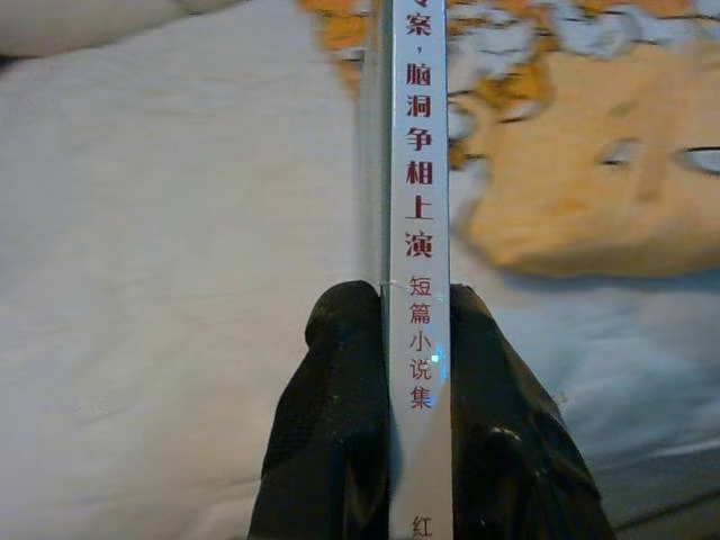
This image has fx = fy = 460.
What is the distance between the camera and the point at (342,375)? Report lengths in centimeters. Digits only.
6.8
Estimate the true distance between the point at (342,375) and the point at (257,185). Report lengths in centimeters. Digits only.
45.1
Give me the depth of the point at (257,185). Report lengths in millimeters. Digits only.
491
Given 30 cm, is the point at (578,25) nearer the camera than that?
no
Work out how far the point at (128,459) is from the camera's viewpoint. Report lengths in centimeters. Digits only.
31.2
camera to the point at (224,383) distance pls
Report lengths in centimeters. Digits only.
33.3
